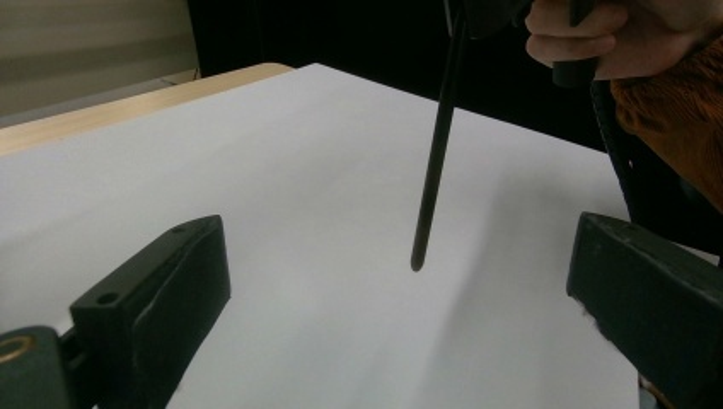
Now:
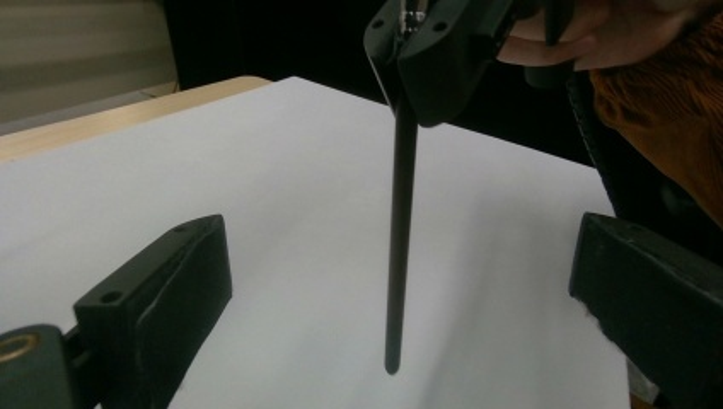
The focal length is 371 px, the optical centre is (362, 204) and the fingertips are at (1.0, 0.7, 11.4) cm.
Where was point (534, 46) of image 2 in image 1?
[561, 41]
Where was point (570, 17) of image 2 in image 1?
[591, 7]
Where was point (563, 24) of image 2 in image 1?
[583, 7]
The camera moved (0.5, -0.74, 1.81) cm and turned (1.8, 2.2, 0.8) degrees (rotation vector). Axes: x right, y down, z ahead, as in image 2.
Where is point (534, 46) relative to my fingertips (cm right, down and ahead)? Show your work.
In image 1: (561, 41)
Lens distortion: small
Without the rotation = (561, 41) rotated by (-1.8, -2.2, -0.8) degrees = (538, 55)
Shift in y = 55 - 46 = 9 px, too small to triangulate
Estimated depth ≈ 16.8 cm
Right of the camera = (x - centre x) * depth / focal length = (534 - 362) * 16.8 / 371 = 7.8 cm
Down from the camera = (y - centre y) * depth / focal length = (46 - 204) * 16.8 / 371 = -7.2 cm
From the fingertips = (right, down, depth) - fingertips = (7.8, -7.2, 16.8) - (1.0, 0.7, 11.4) = (6.8, -7.9, 5.4) cm
Would the fingertips close on that exact spot? no
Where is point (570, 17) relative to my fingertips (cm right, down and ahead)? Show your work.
In image 1: (591, 7)
Lens distortion: small
Without the rotation = (591, 7) rotated by (-1.8, -2.2, -0.8) degrees = (566, 23)
Shift in y = 23 - 17 = 6 px, too small to triangulate
Estimated depth ≈ 13.7 cm
Right of the camera ≈ 7.8 cm
Down from the camera ≈ -7.0 cm
From the fingertips = (right, down, depth) - fingertips = (7.8, -7.0, 13.7) - (1.0, 0.7, 11.4) = (6.8, -7.7, 2.3) cm
Would the fingertips close on that exact spot? no
